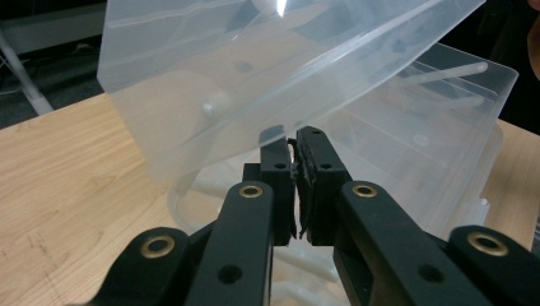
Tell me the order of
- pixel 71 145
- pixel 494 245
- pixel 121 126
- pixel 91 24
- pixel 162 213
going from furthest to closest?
pixel 91 24, pixel 121 126, pixel 71 145, pixel 162 213, pixel 494 245

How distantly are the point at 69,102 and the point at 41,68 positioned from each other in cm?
44.3

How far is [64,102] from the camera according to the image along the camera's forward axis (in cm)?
145.2

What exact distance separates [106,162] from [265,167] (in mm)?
339

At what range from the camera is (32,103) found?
4.522ft

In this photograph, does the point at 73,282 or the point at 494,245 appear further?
the point at 73,282

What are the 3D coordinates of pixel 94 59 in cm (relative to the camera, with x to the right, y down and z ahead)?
(-113.5, -60.8, 177.7)

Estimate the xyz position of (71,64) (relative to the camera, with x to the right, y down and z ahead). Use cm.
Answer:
(-123.9, -55.5, 171.4)

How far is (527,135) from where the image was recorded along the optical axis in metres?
0.470

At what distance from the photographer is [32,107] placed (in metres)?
1.398

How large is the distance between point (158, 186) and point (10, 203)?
155 mm

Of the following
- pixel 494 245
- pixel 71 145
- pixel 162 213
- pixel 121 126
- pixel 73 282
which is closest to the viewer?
pixel 494 245

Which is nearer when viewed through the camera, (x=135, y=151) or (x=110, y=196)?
(x=110, y=196)

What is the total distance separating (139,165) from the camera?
0.355 meters

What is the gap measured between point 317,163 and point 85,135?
0.406 m

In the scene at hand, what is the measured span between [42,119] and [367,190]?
1.598ft

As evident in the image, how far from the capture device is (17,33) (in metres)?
1.261

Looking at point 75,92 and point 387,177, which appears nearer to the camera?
point 387,177

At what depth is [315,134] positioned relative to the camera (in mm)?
110

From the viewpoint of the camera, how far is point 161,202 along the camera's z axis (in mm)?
319

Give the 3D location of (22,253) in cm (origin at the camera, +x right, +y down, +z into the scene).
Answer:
(-24.1, 9.7, 26.7)

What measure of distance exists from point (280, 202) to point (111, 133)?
385mm

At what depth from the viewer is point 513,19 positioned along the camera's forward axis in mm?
273
